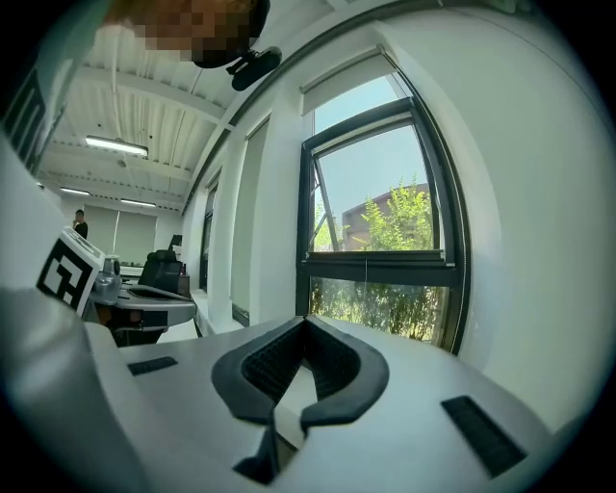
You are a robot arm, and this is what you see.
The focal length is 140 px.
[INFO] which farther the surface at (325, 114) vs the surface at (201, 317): the surface at (201, 317)
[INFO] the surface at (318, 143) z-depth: 33.1 inches
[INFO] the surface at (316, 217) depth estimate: 38.7 inches
